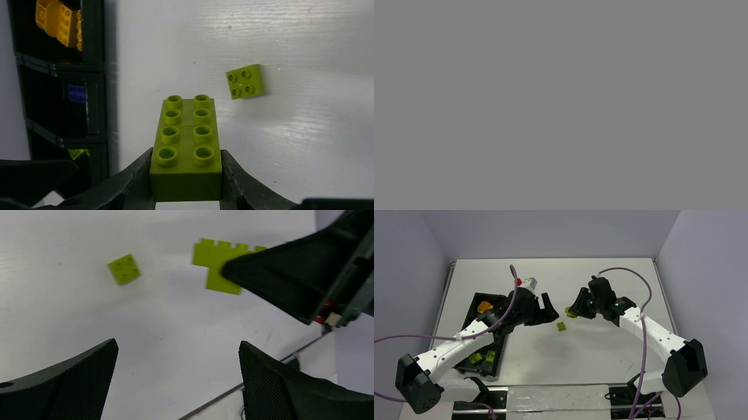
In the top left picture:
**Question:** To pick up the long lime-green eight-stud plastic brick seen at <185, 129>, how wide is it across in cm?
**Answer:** roughly 3.2 cm

